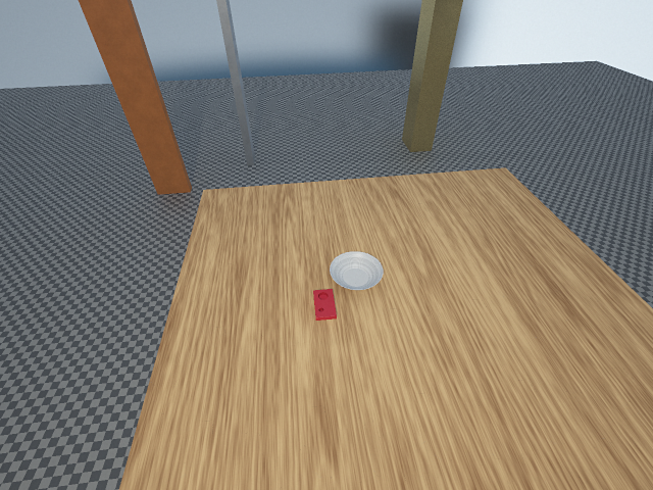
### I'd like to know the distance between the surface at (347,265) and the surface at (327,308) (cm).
13 cm

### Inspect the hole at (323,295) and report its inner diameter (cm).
2 cm

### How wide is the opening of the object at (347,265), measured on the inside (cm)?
11 cm

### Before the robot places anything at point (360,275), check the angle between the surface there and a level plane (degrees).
2°

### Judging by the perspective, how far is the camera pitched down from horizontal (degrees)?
42°

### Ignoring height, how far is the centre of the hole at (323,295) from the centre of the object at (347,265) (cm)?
9 cm

